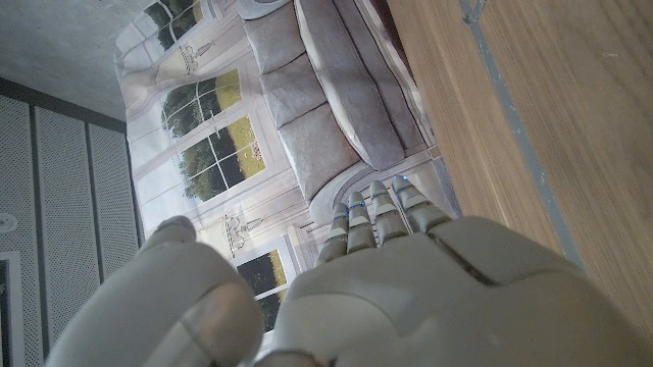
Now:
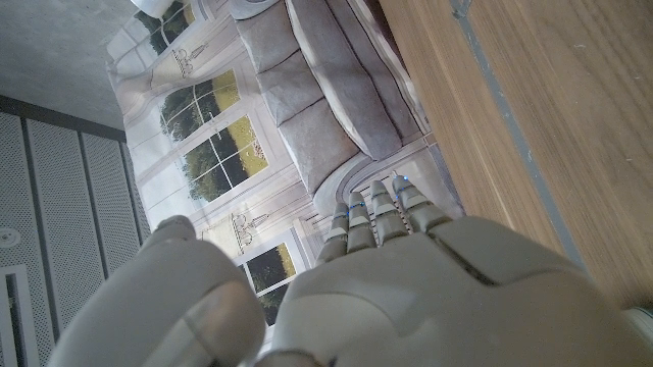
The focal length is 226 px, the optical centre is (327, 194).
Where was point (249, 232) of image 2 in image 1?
[242, 236]
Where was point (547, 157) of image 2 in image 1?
[563, 181]
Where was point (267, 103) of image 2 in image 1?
[269, 105]
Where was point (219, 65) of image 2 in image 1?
[224, 64]
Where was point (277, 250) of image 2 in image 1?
[268, 256]
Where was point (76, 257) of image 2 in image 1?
[71, 247]
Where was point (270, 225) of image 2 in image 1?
[264, 230]
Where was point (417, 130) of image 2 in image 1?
[422, 142]
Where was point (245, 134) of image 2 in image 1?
[244, 134]
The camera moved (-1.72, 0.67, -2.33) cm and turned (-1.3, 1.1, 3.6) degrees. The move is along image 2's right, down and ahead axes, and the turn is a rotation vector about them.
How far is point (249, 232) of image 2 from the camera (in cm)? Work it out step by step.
Match in image 1: (242, 236)
Lens distortion: small
With the camera's turn undone = (242, 236) rotated by (1.3, -1.1, -3.6) degrees = (240, 236)
Disparity in x = 240 - 249 = -9 px, too small to triangulate
Depth by eye: about 61.1 cm
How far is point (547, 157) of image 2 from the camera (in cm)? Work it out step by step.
Match in image 1: (563, 181)
Lens distortion: small
With the camera's turn undone = (563, 181) rotated by (1.3, -1.1, -3.6) degrees = (553, 162)
Disparity in x = 553 - 547 = 6 px, too small to triangulate
Depth by eye: about 22.8 cm
